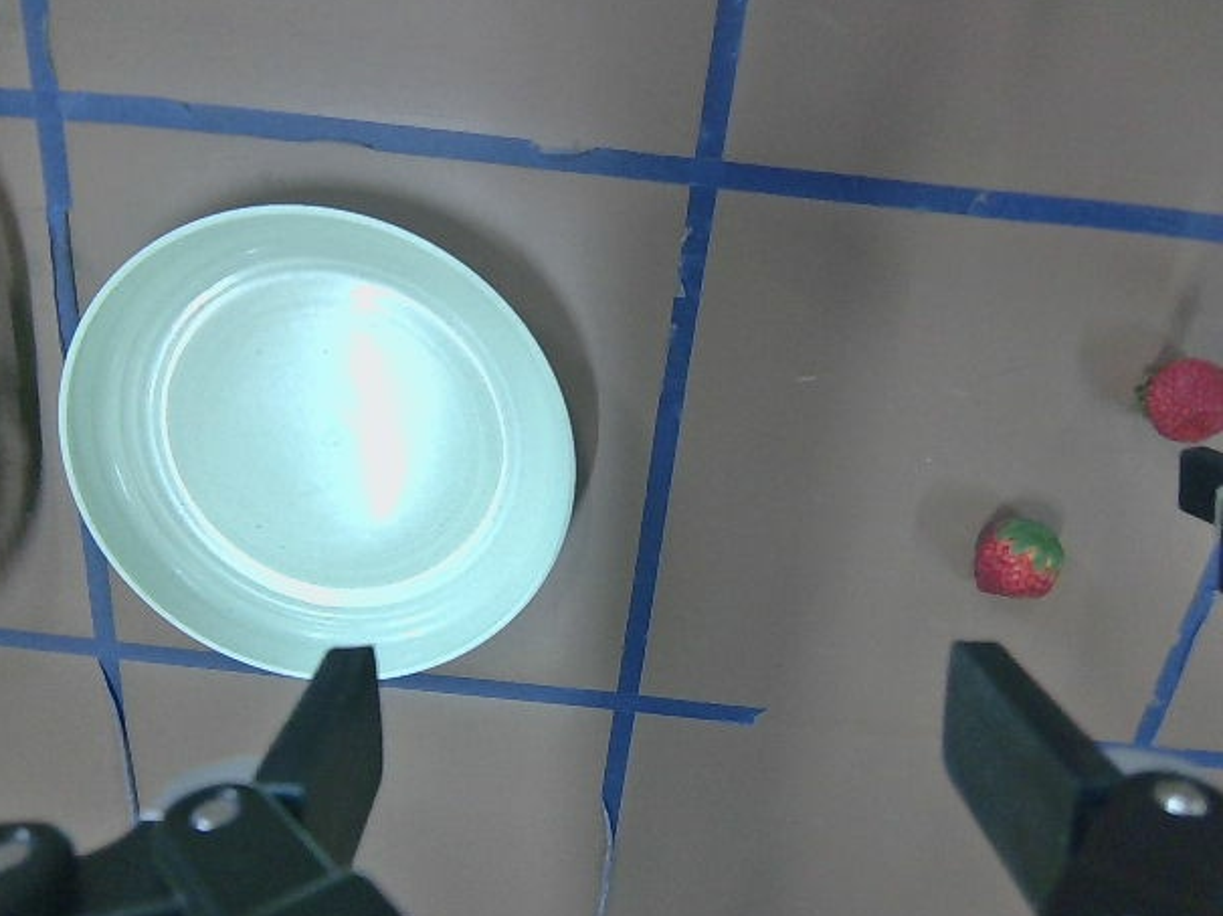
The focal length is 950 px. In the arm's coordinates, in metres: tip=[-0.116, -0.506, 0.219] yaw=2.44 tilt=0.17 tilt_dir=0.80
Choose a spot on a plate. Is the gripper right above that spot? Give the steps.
Plate: pixel (318, 429)
Where the gripper would land: (639, 331)
Error right in the image ≈ -0.127 m
Error up in the image ≈ -0.038 m
Image right, in the arm's axes = (cos(yaw), sin(yaw)) = (cos(2.44), sin(2.44)) = (-0.764, 0.645)
Image up, in the arm's axes = (-sin(yaw), cos(yaw)) = (-0.645, -0.764)
Move = error right · image right + error up · image up = -0.127 · (-0.764, 0.645) + (-0.038) · (-0.645, -0.764) = (0.122, -0.053) m
Target = tip + move = (-0.116, -0.506) + (0.122, -0.053) = (0.006, -0.559) m
Length of the move = √(0.122² + (-0.053)²) = 0.133 m
Lined up (within 0.02 m)? 0.133 ≥ 0.02, so no
